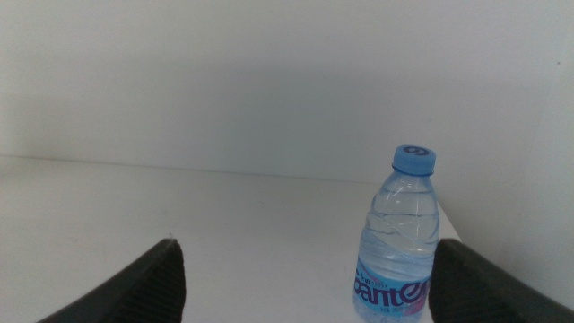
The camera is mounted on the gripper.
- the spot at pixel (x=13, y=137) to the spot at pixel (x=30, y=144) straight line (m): 0.028
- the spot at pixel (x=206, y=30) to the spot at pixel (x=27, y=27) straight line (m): 0.261
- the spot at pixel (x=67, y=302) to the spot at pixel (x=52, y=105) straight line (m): 0.380
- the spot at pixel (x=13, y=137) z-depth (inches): 25.9
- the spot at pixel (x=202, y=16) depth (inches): 22.4
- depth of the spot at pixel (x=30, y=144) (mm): 661
